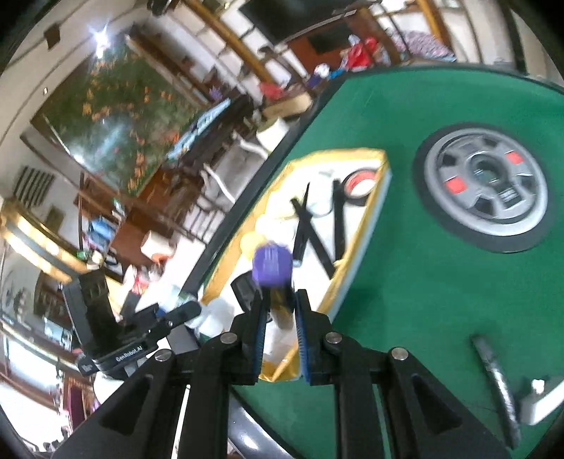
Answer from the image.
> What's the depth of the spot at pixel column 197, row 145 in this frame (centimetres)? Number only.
144.5
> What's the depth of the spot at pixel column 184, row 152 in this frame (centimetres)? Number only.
141.5
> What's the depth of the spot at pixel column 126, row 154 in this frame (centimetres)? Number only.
213.7
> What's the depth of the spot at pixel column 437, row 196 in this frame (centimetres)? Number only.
21.4
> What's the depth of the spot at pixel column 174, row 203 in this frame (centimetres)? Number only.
200.9
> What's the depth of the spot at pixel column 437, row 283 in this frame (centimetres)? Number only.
17.3
